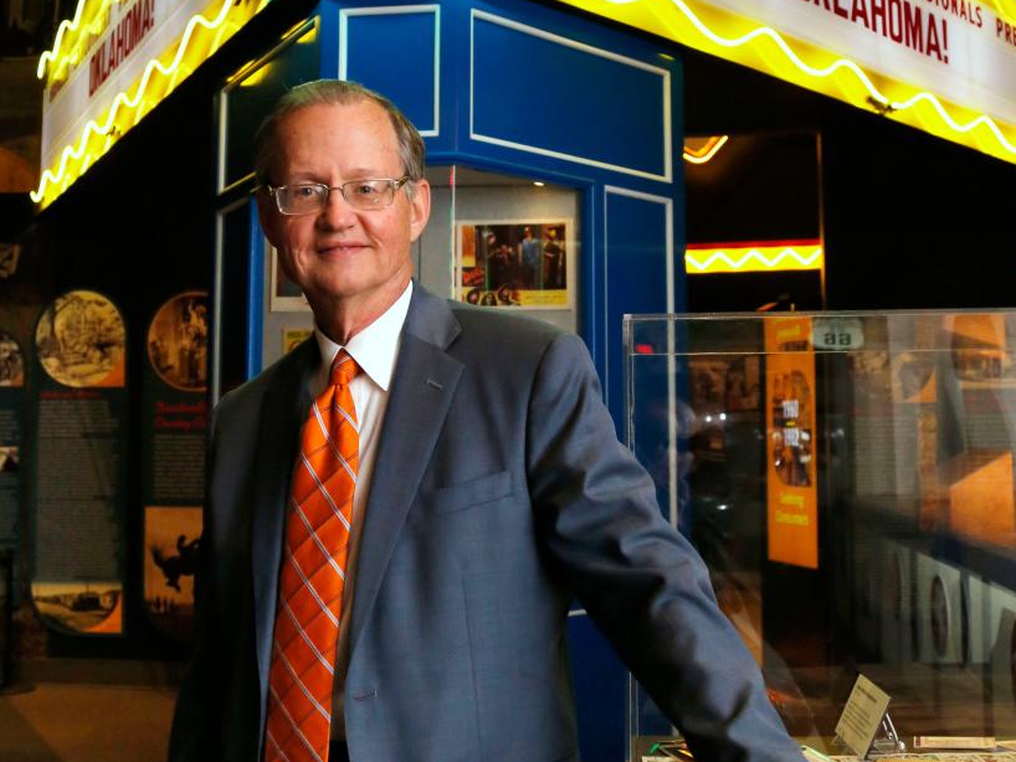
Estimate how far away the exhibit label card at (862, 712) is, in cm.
216.0
